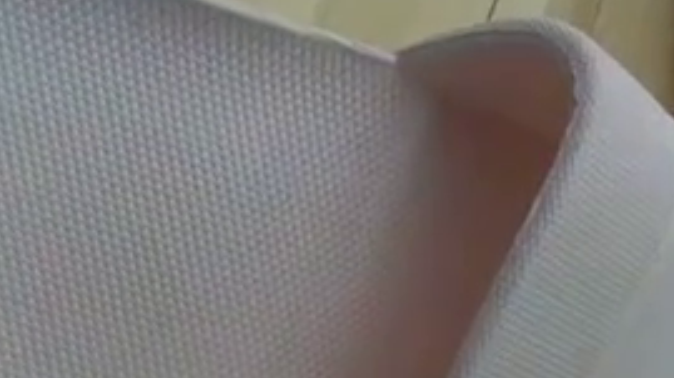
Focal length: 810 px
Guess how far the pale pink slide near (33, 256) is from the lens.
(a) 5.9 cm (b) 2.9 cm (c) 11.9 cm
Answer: c
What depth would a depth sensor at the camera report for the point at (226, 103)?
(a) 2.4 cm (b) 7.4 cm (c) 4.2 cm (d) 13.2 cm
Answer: d
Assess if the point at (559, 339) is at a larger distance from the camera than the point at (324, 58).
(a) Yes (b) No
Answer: b
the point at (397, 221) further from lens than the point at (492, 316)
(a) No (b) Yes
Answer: b
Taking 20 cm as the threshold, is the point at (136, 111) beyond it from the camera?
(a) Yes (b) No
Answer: b
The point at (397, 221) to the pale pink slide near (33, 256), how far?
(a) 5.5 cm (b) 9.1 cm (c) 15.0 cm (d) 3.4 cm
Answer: a
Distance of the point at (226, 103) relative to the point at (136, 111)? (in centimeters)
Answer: 1.4 cm
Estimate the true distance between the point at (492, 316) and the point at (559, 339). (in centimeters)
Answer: 1.1 cm
